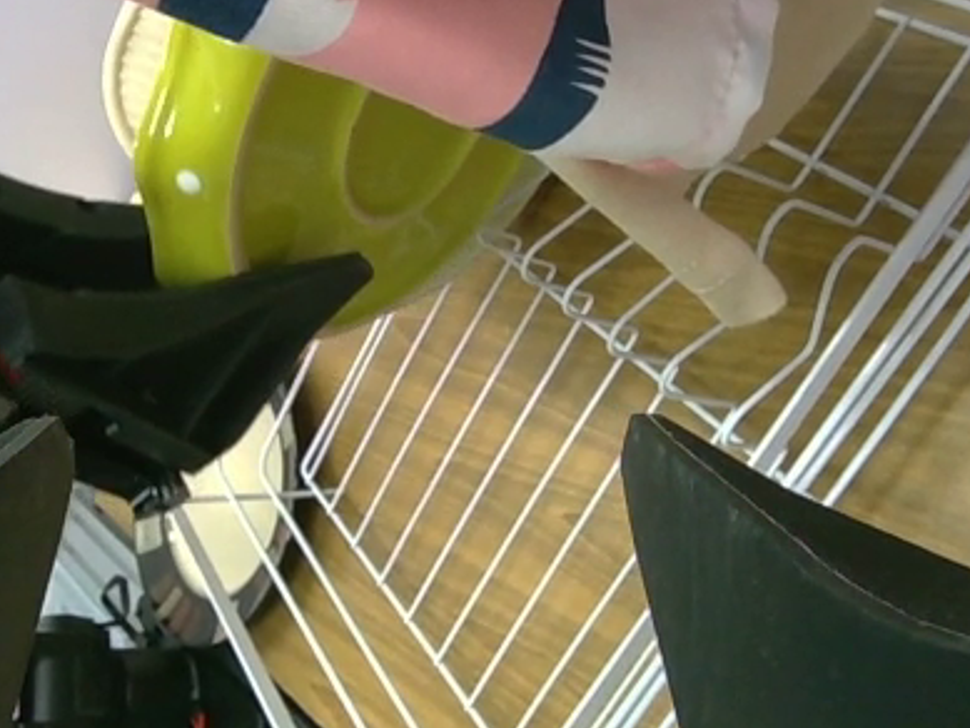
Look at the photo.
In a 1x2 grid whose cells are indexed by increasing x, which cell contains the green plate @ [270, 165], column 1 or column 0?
Column 0.
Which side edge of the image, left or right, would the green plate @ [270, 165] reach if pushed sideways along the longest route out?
Right.
